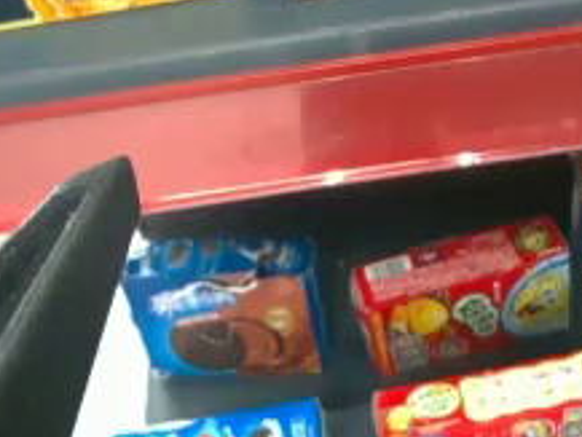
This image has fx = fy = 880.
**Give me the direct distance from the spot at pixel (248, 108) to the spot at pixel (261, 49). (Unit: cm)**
~1.7 centimeters

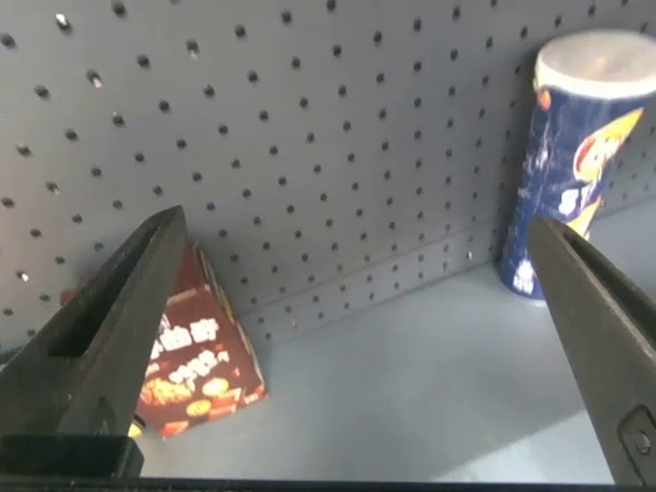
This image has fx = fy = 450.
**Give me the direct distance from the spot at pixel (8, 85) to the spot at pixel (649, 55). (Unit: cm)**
~34.1 centimeters

